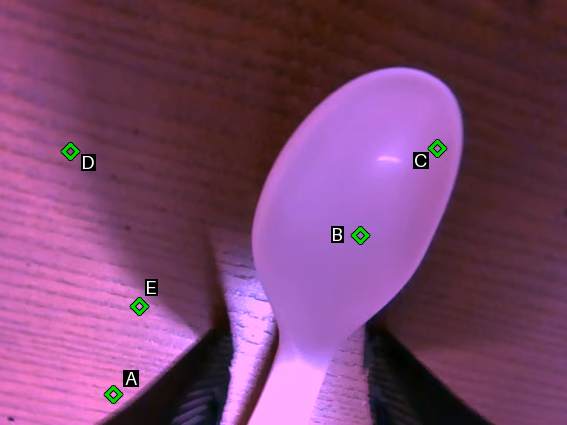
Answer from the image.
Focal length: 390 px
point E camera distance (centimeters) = 9.1
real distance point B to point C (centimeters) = 2.0
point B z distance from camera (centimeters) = 6.9
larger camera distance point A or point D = point A
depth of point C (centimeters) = 6.3
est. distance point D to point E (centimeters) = 3.9
